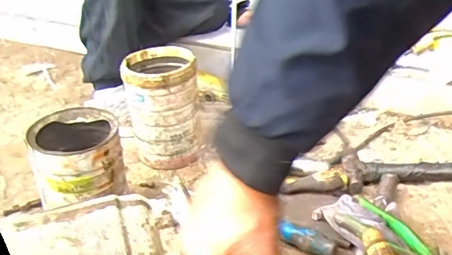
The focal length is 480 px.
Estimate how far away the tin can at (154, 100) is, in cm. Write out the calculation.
Endpoints: (157, 46), (165, 169)
Physical size ≈ 22.6 cm
Size in the image = √((165 - 157)² + (169 - 46)²) = 123 px
Distance = focal length · physical size / size in the image = 480 · 22.6 / 123 = 88.2 cm
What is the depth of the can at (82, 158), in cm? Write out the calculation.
Endpoints: (30, 166), (122, 147)
Physical size ≈ 13.9 cm
Size in the image = √((122 - 30)² + (166 - 147)²) = 94 px
Distance = focal length · physical size / size in the image = 480 · 13.9 / 94 = 71.0 cm
